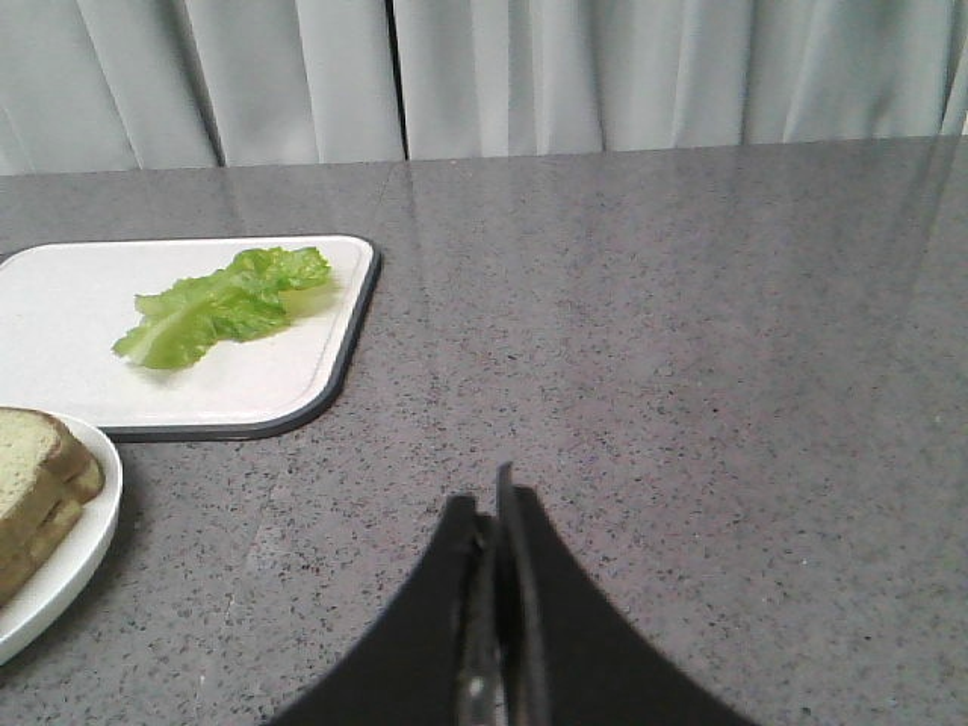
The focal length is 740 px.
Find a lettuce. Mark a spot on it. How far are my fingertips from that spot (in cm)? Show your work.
Where the fingertips would meet: at (498, 550), depth ≈ 11.7 cm
Lettuce: at (218, 303), depth ≈ 50.4 cm
Forward = object depth − fingertip depth = 50.4 − 11.7 = 38.7 cm
Right of the fingertips ≈ -17.9 cm
Down from the fingertips ≈ -6.1 cm
Straight-line distance = √(forward² + right² + down²) = √(38.7² + (-17.9)² + (-6.1)²) = 43.1 cm
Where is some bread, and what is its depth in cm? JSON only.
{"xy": [34, 484], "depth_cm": 34.1}
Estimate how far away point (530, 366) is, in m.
0.459
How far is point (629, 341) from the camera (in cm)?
47.6
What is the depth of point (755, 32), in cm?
69.3
